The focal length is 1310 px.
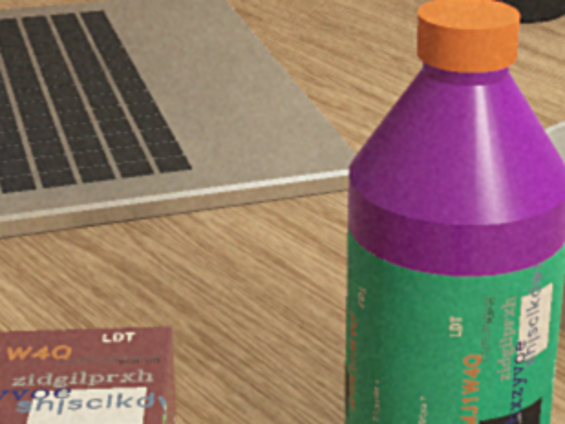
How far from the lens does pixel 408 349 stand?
397 mm

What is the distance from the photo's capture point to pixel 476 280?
381 millimetres

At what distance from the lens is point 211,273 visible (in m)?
0.593

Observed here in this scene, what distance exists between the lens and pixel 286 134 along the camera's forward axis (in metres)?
0.702

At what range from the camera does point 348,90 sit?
0.791m

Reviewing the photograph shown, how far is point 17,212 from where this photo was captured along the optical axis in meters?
0.622

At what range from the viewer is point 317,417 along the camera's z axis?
494 millimetres

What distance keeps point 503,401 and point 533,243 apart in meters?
0.054

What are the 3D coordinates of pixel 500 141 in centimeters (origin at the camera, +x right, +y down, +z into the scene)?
(6.3, -2.0, 37.7)

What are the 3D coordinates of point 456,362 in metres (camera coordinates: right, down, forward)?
(0.052, 0.045, 0.394)

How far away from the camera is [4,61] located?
0.800m
